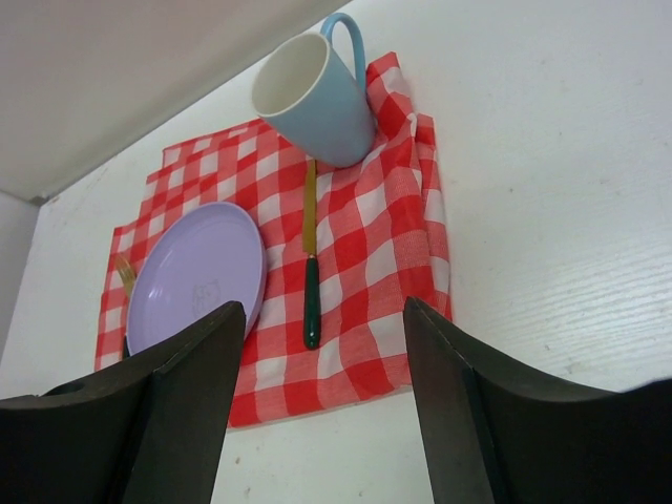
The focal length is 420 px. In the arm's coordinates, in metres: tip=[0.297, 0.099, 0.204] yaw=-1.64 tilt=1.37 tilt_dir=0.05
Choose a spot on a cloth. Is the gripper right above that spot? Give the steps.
Cloth: pixel (381, 226)
Going straight down, the gripper lands at: (471, 380)
Gap right in the picture ≈ -0.041 m
Gap up in the picture ≈ 0.115 m
Picture right, in the arm's axes = (cos(yaw), sin(yaw)) = (cos(-1.64), sin(-1.64)) = (-0.069, -0.998)
Picture up, in the arm's axes = (-sin(yaw), cos(yaw)) = (0.998, -0.069)
Move = gap right × picture right + gap up × picture up = -0.041 × (-0.069, -0.998) + 0.115 × (0.998, -0.069) = (0.118, 0.033) m
Target = tip + move = (0.297, 0.099) + (0.118, 0.033) = (0.415, 0.132) m
Length of the move = √(0.118² + 0.033²) = 0.123 m
Lined up (within 0.02 m)? 0.123 ≥ 0.02, so no
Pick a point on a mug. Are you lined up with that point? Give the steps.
Mug: pixel (307, 95)
Going straight down, the gripper lands at: (471, 380)
Gap right in the picture ≈ -0.058 m
Gap up in the picture ≈ 0.197 m
Picture right, in the arm's axes = (cos(yaw), sin(yaw)) = (cos(-1.64), sin(-1.64)) = (-0.069, -0.998)
Picture up, in the arm's axes = (-sin(yaw), cos(yaw)) = (0.998, -0.069)
Move = gap right × picture right + gap up × picture up = -0.058 × (-0.069, -0.998) + 0.197 × (0.998, -0.069) = (0.201, 0.044) m
Target = tip + move = (0.297, 0.099) + (0.201, 0.044) = (0.498, 0.143) m
Length of the move = √(0.201² + 0.044²) = 0.206 m
Lined up (within 0.02 m)? 0.206 ≥ 0.02, so no
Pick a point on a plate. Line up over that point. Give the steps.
Plate: pixel (206, 263)
Going straight down, the gripper lands at: (471, 380)
Gap right in the picture ≈ -0.265 m
Gap up in the picture ≈ 0.150 m
Picture right, in the arm's axes = (cos(yaw), sin(yaw)) = (cos(-1.64), sin(-1.64)) = (-0.069, -0.998)
Picture up, in the arm's axes = (-sin(yaw), cos(yaw)) = (0.998, -0.069)
Move = gap right × picture right + gap up × picture up = -0.265 × (-0.069, -0.998) + 0.150 × (0.998, -0.069) = (0.168, 0.254) m
Target = tip + move = (0.297, 0.099) + (0.168, 0.254) = (0.465, 0.353) m
Length of the move = √(0.168² + 0.254²) = 0.305 m
Lined up to begin with (within 0.02 m)? 0.305 ≥ 0.02, so no
